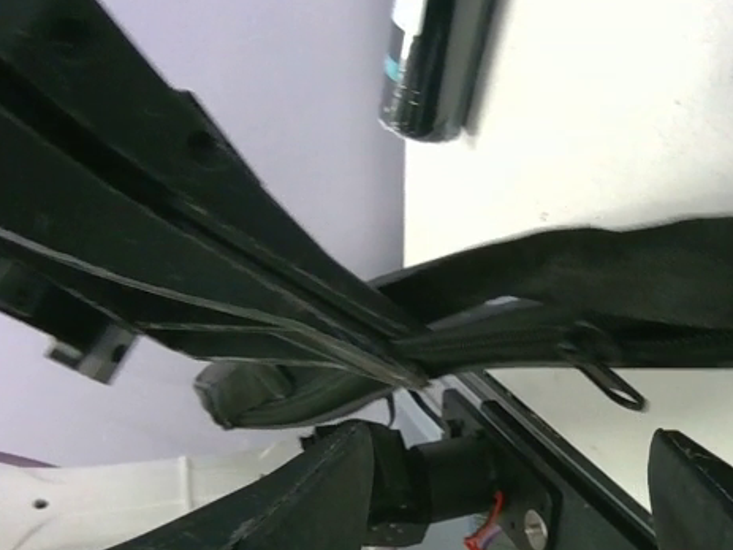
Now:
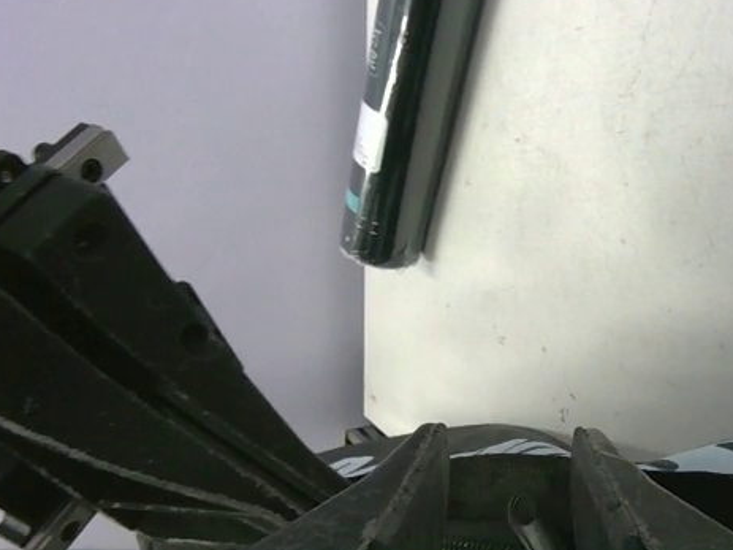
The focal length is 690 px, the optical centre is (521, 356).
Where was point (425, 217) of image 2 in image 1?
[466, 91]
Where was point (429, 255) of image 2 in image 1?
[471, 130]
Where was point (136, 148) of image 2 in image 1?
[170, 13]
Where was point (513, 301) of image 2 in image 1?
[557, 175]
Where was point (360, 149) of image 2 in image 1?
[399, 9]
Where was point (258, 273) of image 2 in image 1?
[298, 151]
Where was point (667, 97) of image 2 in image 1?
out of view
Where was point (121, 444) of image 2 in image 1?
[141, 262]
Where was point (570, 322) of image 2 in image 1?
[617, 194]
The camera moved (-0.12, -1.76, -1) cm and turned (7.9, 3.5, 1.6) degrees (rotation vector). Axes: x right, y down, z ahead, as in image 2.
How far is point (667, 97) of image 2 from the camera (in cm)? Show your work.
Same point in image 1: out of view, so can't triangulate
Estimated depth ≈ 32.0 cm
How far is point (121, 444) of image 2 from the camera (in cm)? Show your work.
Same point in image 1: (141, 262)
Lens distortion: small
Without the rotation = (141, 262) rotated by (-7.9, -3.5, -1.6) degrees = (86, 368)
Disparity in y = 368 - 444 = -76 px
Pixels from centre = 368 - 356 = 12 px
Depth = (focal length * move down - pixels from centre * move ahead) / disparity = (690 * (-1.76) - 12 * (-1)) / (-76) = (-1214.4 - (-12)) / (-76) = -1202.4 / (-76) = 15.8 cm
